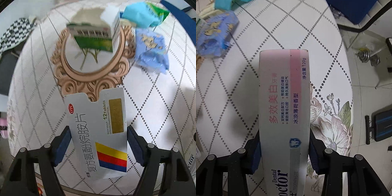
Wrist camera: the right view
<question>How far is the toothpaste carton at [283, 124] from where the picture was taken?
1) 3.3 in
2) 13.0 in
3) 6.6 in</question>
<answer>1)</answer>
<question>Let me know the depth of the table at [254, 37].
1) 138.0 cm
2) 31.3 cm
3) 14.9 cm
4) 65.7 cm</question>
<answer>3)</answer>
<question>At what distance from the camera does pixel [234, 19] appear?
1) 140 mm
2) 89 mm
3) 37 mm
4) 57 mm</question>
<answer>1)</answer>
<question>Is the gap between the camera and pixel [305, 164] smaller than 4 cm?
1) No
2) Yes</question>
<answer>1)</answer>
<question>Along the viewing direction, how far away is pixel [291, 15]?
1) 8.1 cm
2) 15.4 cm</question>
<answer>2)</answer>
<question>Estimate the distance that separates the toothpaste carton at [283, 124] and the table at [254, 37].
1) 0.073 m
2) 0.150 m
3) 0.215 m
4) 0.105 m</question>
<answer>2)</answer>
